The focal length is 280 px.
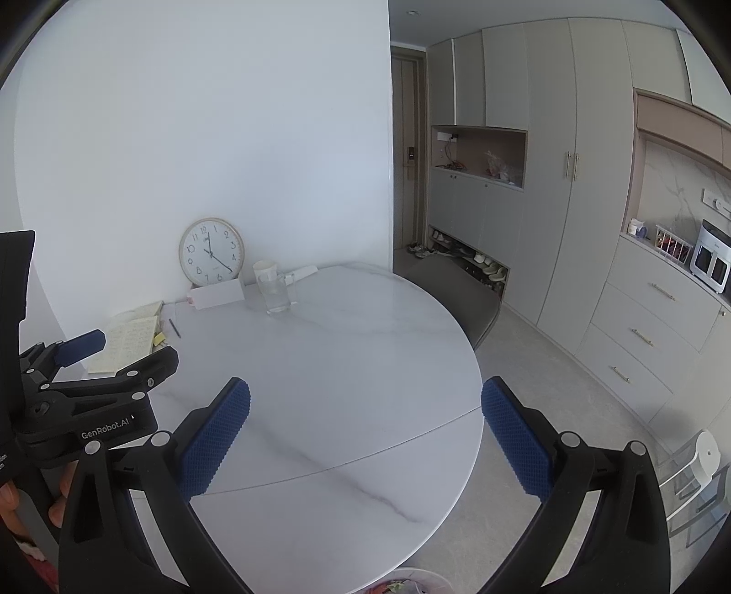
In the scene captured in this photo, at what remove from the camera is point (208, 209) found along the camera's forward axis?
84.8 centimetres

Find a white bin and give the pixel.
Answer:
[407,583]

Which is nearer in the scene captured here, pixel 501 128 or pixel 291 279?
pixel 291 279

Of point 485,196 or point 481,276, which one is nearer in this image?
point 485,196

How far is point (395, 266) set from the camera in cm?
286.8

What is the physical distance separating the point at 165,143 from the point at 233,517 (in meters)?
1.066

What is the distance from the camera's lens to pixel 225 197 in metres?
0.855

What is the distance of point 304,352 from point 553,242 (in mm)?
1724

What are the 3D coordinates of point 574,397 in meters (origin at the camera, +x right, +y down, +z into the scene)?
(1.287, 0.593, 1.305)

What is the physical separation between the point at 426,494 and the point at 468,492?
836 mm

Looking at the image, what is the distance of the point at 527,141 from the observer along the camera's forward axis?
4.834ft

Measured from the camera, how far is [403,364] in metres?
0.669

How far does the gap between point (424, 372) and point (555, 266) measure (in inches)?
60.28

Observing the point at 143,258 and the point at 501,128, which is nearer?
the point at 143,258

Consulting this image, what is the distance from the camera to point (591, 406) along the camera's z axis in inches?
47.68

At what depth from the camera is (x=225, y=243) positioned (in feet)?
2.940

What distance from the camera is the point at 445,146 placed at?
2494mm

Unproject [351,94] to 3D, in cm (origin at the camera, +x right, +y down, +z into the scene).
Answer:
(-5.1, -76.5, 84.2)
